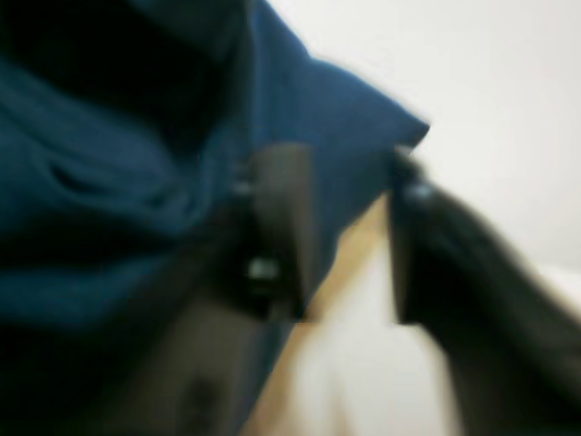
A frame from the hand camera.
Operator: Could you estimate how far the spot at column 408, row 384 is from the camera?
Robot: 22.7 centimeters
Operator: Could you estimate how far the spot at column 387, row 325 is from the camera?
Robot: 22.6 centimeters
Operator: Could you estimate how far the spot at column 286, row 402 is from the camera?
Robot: 21.2 centimeters
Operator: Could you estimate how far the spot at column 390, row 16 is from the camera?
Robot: 23.3 centimeters
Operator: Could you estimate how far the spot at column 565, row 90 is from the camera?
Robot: 26.1 centimeters
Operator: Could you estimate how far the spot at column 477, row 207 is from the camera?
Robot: 24.0 centimeters
